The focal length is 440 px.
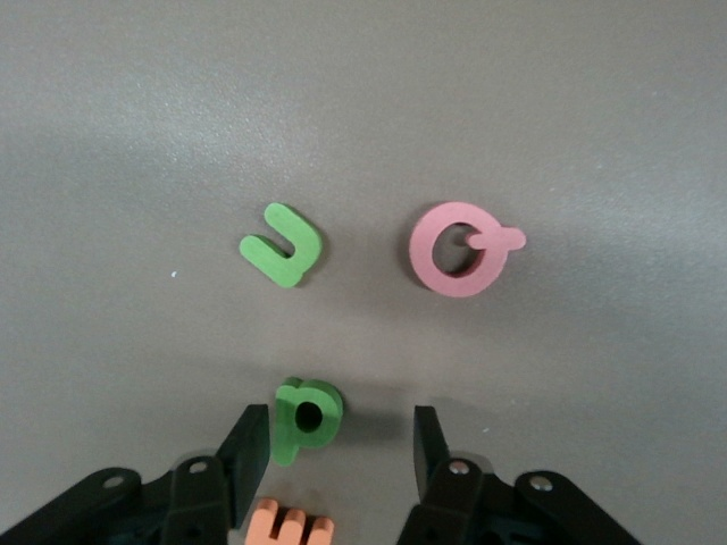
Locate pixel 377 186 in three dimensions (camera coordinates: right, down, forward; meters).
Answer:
(0.004, -0.032, 0.155)

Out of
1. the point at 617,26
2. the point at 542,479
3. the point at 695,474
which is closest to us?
the point at 542,479

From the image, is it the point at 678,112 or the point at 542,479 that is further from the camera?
the point at 678,112

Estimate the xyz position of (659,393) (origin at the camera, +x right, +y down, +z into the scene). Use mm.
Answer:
(109, 43, 162)

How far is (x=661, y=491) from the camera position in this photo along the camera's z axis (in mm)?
168

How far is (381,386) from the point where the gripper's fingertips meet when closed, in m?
0.026

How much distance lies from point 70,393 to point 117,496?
9.0cm

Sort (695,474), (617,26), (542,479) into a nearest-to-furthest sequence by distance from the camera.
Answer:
(542,479) < (617,26) < (695,474)

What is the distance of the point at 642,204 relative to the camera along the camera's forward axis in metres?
0.152

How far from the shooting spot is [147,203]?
15.8 cm

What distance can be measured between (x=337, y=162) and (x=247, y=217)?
3.8 cm

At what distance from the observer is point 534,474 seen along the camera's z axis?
0.359 ft

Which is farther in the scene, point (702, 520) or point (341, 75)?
point (702, 520)

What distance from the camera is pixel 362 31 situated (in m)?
0.147

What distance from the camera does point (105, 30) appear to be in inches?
5.89

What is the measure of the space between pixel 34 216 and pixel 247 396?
0.103 m

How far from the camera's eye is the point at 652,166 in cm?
15.0

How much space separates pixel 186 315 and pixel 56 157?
0.073 meters

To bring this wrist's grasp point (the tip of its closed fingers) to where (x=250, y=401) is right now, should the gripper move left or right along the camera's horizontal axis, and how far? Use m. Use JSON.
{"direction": "left", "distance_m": 0.034}

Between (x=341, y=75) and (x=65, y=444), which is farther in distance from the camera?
(x=65, y=444)

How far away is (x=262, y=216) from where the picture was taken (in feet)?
0.518

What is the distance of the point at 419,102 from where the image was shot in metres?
0.150

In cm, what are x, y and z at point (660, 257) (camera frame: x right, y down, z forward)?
(10.4, -0.7, 15.5)

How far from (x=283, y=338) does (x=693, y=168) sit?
156 mm

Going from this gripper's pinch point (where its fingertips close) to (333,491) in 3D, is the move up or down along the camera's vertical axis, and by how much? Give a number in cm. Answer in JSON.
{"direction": "down", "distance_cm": 2.2}

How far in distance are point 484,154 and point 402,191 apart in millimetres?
31

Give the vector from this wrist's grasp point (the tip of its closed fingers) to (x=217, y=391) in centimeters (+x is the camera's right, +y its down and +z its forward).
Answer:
(-4.7, -1.9, 0.4)
